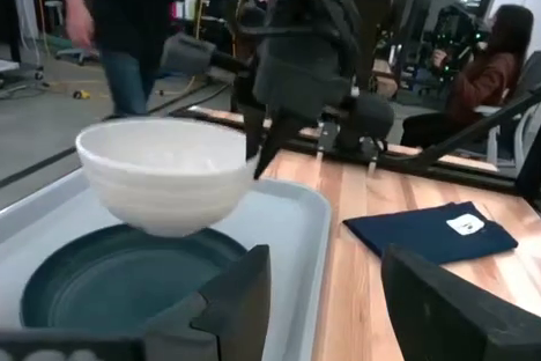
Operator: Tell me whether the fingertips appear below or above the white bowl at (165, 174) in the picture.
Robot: below
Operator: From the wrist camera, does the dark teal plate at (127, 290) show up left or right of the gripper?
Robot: left
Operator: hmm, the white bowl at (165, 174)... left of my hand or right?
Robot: left
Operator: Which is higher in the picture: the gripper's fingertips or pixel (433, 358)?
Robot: the gripper's fingertips
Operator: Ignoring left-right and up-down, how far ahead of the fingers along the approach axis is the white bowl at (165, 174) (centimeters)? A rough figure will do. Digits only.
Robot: 15
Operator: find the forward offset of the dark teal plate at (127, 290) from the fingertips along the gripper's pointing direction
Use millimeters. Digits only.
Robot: 197
